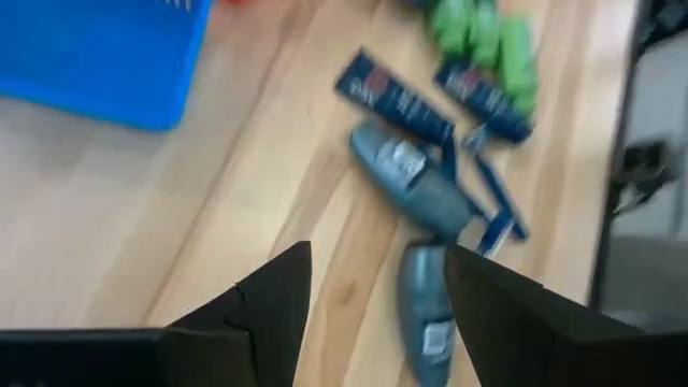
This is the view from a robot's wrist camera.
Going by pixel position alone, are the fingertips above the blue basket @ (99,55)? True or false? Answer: false
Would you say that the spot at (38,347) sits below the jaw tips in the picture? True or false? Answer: true
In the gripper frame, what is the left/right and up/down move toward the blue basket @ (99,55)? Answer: left: 6.7in, up: 2.6in
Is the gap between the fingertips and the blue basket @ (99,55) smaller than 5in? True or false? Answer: false
